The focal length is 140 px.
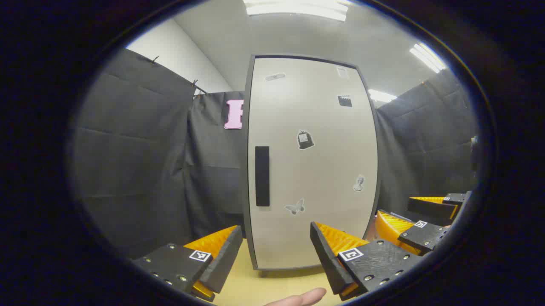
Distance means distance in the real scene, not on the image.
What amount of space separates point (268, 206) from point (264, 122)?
24.1cm

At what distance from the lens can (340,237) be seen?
3.60 inches

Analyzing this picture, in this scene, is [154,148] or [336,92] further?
[154,148]

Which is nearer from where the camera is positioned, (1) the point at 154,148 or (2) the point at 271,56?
(2) the point at 271,56

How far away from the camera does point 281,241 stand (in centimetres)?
31.4

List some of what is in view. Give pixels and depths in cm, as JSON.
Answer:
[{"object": "shut cabinet door", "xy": [313, 170], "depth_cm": 32.5}, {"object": "dark vertical handle", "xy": [262, 176], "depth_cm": 31.4}]

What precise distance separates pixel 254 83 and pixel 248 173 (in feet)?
0.942

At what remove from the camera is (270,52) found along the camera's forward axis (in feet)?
1.235

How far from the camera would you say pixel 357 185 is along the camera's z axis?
327mm

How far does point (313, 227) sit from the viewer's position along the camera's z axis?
12.7cm

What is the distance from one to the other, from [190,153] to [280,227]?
1.062m

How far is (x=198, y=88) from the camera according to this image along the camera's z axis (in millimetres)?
1210

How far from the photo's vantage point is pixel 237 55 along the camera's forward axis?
176.4 cm

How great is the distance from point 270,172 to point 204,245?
9.74 inches

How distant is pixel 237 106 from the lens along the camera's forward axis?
3.869 ft

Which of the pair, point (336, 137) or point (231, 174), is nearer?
point (336, 137)

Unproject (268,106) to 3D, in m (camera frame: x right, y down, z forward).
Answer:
(-0.011, -0.147, 0.335)

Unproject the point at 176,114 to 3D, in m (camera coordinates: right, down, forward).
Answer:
(-0.840, -0.408, 0.932)
